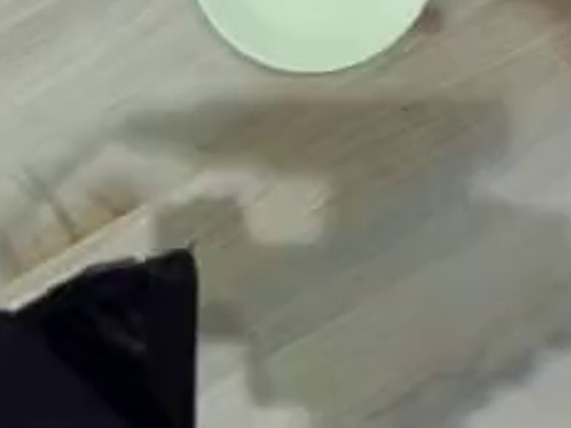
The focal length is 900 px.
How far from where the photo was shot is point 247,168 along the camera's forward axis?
0.423 metres

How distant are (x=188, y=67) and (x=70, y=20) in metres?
0.061

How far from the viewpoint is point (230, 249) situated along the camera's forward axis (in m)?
0.423

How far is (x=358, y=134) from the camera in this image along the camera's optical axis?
0.425 meters

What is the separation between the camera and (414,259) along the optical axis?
42.6 cm

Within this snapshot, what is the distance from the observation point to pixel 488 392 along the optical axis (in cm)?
42.7

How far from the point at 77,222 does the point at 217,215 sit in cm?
6.7

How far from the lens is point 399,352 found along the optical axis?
0.425m

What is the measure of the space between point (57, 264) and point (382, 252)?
15.4 cm

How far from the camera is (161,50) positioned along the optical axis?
42.2cm

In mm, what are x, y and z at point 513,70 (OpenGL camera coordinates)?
(104, 67, -427)

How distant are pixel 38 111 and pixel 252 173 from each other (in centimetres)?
10.7

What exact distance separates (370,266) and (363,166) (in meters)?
0.047

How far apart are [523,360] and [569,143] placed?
4.02 inches

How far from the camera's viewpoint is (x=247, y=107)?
423mm

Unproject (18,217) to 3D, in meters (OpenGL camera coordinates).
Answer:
(-0.128, -0.002, -0.419)

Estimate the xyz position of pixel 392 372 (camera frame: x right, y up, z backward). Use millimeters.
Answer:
(49, -74, -425)

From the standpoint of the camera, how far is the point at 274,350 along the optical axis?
42.3 centimetres
